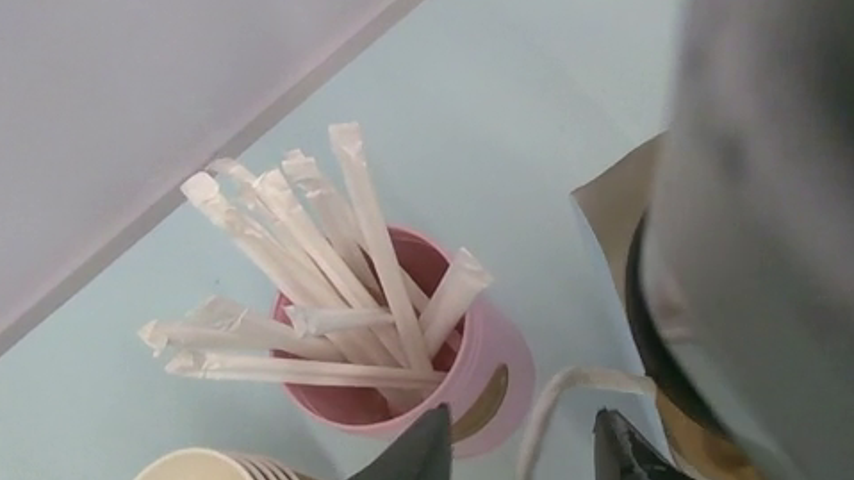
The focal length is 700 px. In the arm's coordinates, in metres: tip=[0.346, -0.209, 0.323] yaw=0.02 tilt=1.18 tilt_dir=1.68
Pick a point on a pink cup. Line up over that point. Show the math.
Pink cup: at (487, 384)
Where the gripper would land: (640, 464)
Error right in the picture ≈ -0.071 m
Error up in the picture ≈ 0.039 m
Picture right, in the arm's axes = (cos(yaw), sin(yaw)) = (cos(0.02), sin(0.02)) = (1.000, 0.020)
Picture up, in the arm's axes = (-sin(yaw), cos(yaw)) = (-0.020, 1.000)
Move = error right × picture right + error up × picture up = -0.071 × (1.000, 0.020) + 0.039 × (-0.020, 1.000) = (-0.072, 0.038) m
New position = tip + move = (0.346, -0.209) + (-0.072, 0.038) = (0.274, -0.171) m
Distance to move = √((-0.072)² + 0.038²) = 0.081 m
Lined up to begin with (within 0.02 m)? 0.081 ≥ 0.02, so no
